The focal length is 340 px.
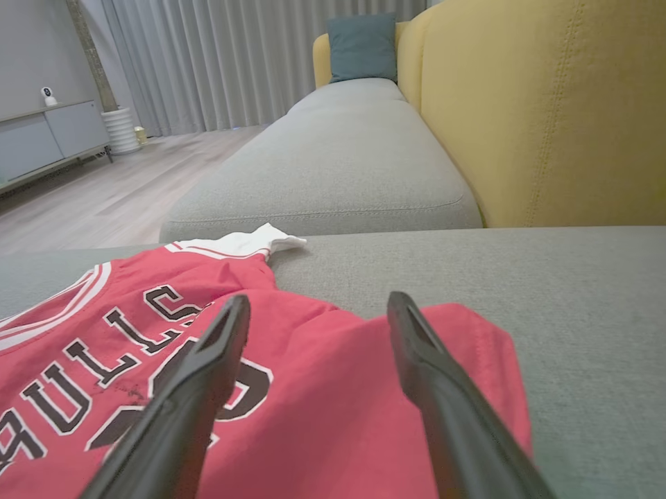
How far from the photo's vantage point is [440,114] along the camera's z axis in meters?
0.964

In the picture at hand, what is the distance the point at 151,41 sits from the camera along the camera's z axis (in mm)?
3363

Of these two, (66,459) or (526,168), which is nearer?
(66,459)

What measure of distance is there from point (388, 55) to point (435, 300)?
260.1cm

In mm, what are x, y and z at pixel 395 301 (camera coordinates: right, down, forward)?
(18, 15, 101)

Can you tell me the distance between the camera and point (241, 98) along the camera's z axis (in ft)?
11.675

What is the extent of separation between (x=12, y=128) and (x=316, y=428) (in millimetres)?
2828

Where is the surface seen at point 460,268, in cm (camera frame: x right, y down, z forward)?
(10.3, 1.6, 28.4)

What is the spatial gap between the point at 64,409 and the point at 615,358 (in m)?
0.315

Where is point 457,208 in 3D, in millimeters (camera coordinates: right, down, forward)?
(189, -61, 538)

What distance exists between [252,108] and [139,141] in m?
1.162

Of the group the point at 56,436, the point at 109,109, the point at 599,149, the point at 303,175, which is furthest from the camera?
the point at 109,109

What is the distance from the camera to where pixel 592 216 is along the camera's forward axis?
0.445m

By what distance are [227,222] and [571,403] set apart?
50.9 cm

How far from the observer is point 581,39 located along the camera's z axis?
0.377 meters

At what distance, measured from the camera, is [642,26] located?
1.158 feet

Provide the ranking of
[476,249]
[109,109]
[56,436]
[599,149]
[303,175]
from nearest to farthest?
[56,436] < [476,249] < [599,149] < [303,175] < [109,109]

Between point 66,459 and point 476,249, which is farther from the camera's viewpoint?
point 476,249

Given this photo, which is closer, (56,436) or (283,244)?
(56,436)

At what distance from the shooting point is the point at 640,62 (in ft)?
1.203

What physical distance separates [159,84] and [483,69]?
385.5cm

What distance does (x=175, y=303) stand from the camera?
0.251 meters

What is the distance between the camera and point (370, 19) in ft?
7.957
